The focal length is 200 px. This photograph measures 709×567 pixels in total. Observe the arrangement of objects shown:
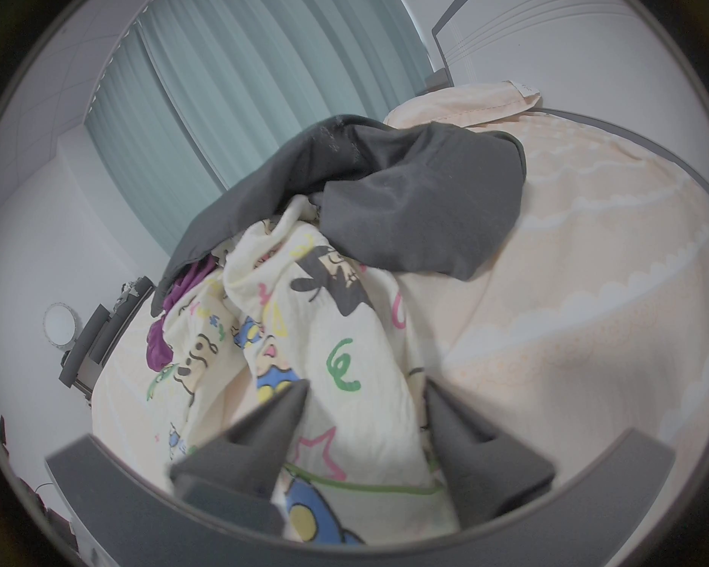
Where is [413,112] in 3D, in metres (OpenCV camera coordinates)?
(0.145, -0.418, 0.374)

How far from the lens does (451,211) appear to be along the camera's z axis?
0.09 meters

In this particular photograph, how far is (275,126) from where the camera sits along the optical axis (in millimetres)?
1052

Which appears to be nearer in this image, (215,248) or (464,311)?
(464,311)

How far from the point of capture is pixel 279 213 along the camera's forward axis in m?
0.14

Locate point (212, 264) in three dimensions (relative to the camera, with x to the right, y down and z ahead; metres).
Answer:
(-0.127, -0.017, 0.152)

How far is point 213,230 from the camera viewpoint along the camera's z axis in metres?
0.14

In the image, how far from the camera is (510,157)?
0.10 m

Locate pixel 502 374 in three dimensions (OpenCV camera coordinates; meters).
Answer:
(0.062, 0.039, 0.066)

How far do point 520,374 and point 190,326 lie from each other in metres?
0.20

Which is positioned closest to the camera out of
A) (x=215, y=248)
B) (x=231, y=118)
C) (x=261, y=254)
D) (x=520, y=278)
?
(x=520, y=278)

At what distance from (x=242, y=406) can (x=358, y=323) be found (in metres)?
0.10

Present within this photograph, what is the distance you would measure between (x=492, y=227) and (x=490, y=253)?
0.01 m

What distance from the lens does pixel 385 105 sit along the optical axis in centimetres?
97.2

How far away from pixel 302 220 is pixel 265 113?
149.6 centimetres

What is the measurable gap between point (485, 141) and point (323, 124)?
126 mm

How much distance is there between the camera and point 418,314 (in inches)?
4.08

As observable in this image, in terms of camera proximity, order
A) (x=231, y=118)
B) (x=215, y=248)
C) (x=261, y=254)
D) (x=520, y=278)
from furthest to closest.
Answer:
1. (x=231, y=118)
2. (x=215, y=248)
3. (x=261, y=254)
4. (x=520, y=278)

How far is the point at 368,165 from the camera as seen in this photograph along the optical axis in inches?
5.50

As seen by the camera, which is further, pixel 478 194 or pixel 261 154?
pixel 261 154

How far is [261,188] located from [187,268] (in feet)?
0.41

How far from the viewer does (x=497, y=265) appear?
4.00 inches
